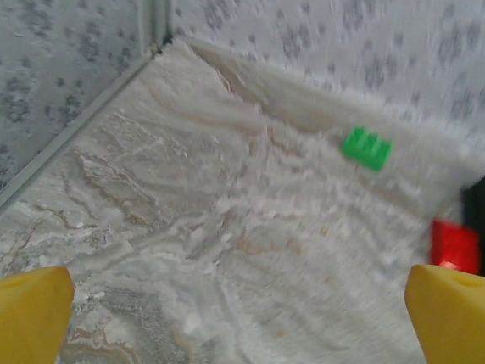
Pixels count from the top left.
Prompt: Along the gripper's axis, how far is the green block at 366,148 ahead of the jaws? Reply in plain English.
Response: The green block at 366,148 lies ahead of the gripper tips, along the gripper axis, by 26.4 cm.

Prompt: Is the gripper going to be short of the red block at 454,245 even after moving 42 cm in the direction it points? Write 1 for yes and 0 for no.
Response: 0

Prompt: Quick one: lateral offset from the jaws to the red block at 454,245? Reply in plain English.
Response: The lateral shift required before the jaws line up with the red block at 454,245 is 19.5 cm to the right.

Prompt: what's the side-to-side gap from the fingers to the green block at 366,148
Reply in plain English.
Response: The off-center distance of the green block at 366,148 from the gripper centerline is 14.0 cm to the right.

